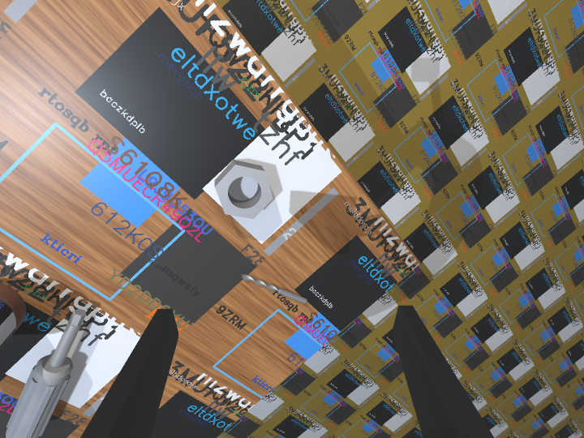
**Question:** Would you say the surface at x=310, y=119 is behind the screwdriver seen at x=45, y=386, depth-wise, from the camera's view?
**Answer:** Yes.

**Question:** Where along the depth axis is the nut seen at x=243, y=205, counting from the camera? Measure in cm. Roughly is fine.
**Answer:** It's about 25 cm away.

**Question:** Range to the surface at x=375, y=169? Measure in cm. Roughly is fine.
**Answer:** Roughly 100 cm.

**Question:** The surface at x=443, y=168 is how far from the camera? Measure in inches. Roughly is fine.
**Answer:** 41 in or so.

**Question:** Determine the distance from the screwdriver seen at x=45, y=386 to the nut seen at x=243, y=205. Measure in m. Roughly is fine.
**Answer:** Somewhere around 0.21 m.

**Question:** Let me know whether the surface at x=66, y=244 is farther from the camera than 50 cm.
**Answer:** No.

